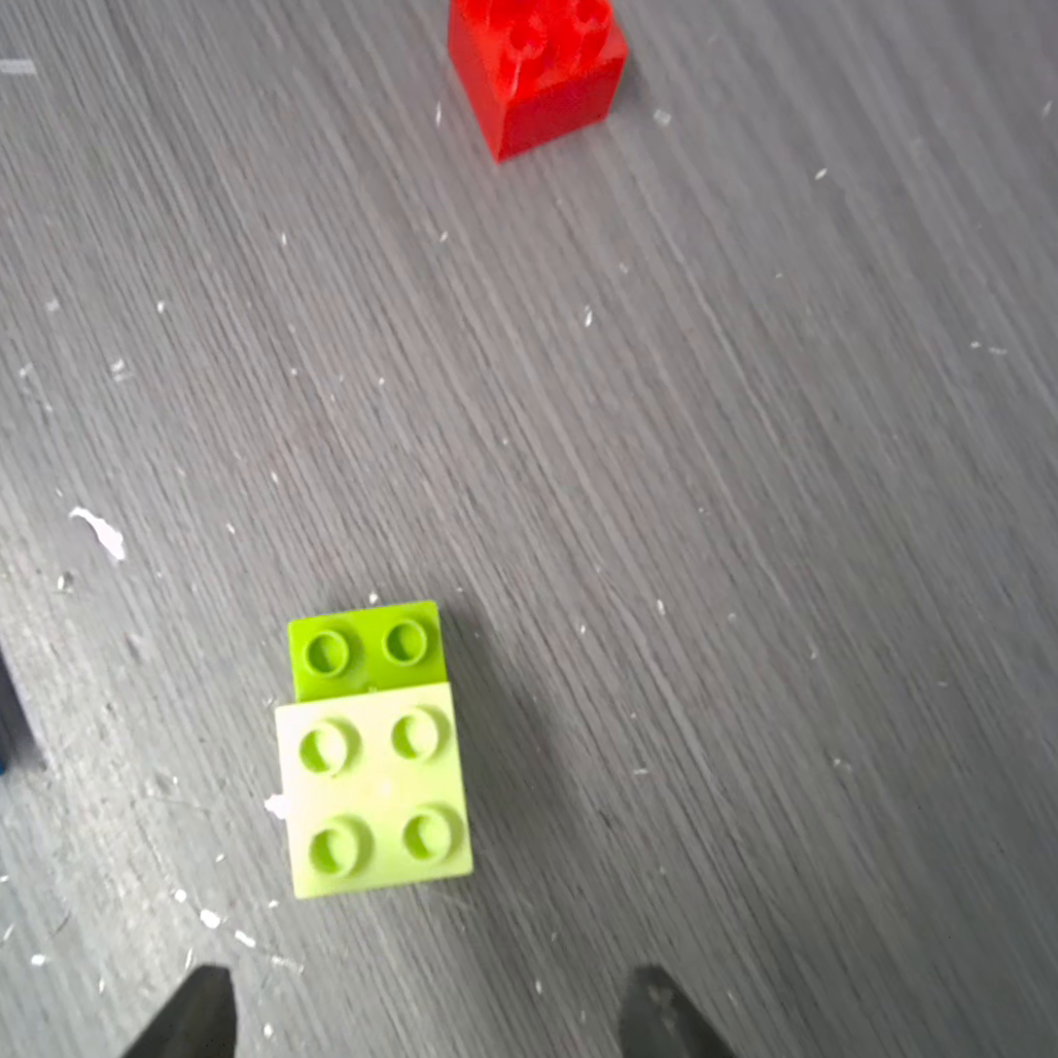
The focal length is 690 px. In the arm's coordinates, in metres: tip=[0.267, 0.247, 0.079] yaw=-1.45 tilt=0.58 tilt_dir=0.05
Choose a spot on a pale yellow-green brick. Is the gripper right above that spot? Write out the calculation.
Pale yellow-green brick: at (377, 795)
Going straight down, the gripper lands at: (445, 875)
Error right in the image ≈ -0.013 m
Error up in the image ≈ 0.022 m
Image right, in the arm's axes = (cos(yaw), sin(yaw)) = (cos(-1.45), sin(-1.45)) = (0.121, -0.993)
Image up, in the arm's axes = (-sin(yaw), cos(yaw)) = (0.993, 0.121)
Move = error right * image right + error up * image up = -0.013 * (0.121, -0.993) + 0.022 * (0.993, 0.121) = (0.020, 0.016) m
Target = tip + move = (0.267, 0.247) + (0.020, 0.016) = (0.287, 0.263) m
Length of the move = sqrt(0.020^2 + 0.016^2) = 0.026 m
Lined up (within 0.02 m)? 0.026 >= 0.02, so no
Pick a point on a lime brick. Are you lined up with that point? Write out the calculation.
Lime brick: at (366, 649)
Going straight down, the gripper lands at: (445, 875)
Error right in the image ≈ -0.018 m
Error up in the image ≈ 0.046 m
Image right, in the arm's axes = (cos(yaw), sin(yaw)) = (cos(-1.45), sin(-1.45)) = (0.121, -0.993)
Image up, in the arm's axes = (-sin(yaw), cos(yaw)) = (0.993, 0.121)
Move = error right * image right + error up * image up = -0.018 * (0.121, -0.993) + 0.046 * (0.993, 0.121) = (0.043, 0.023) m
Target = tip + move = (0.267, 0.247) + (0.043, 0.023) = (0.310, 0.270) m
Length of the move = sqrt(0.043^2 + 0.023^2) = 0.049 m
Lined up (within 0.02 m)? 0.049 >= 0.02, so no
